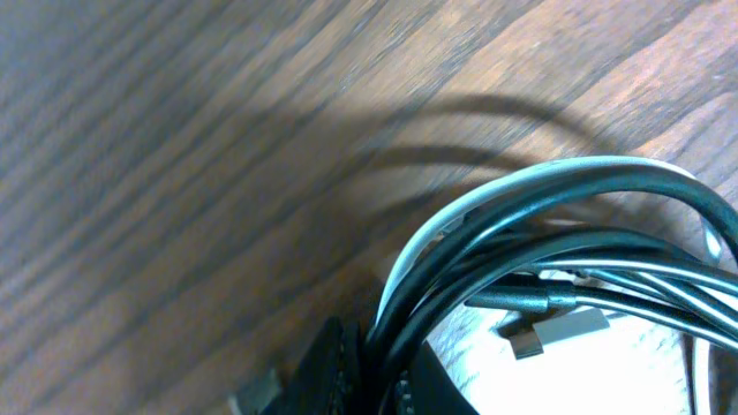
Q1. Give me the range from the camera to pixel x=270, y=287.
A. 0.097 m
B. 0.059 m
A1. A

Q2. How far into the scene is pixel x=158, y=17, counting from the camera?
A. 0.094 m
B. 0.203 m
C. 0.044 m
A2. A

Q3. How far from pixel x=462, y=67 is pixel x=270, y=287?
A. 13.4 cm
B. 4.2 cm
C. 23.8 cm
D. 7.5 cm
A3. D

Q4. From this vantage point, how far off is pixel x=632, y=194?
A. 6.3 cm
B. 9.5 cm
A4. B

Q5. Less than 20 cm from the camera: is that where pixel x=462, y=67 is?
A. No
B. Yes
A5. B

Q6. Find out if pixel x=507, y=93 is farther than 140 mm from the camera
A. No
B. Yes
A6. A

